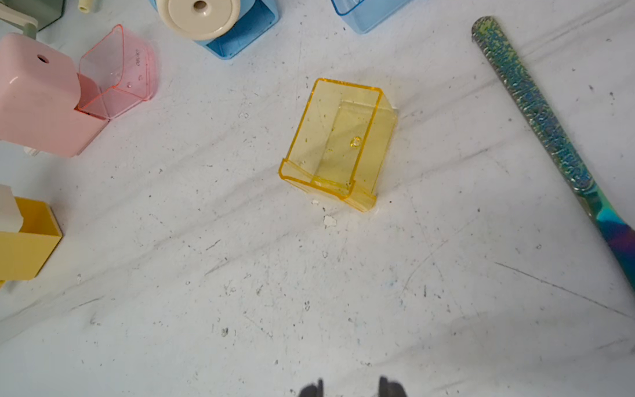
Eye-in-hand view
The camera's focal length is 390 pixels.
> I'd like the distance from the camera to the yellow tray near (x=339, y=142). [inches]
9.6
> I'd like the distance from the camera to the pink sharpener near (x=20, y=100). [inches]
12.1
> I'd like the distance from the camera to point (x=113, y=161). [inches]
13.6
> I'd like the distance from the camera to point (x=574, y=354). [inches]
6.5
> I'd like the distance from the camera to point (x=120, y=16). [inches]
15.1
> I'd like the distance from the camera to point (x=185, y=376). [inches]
10.5
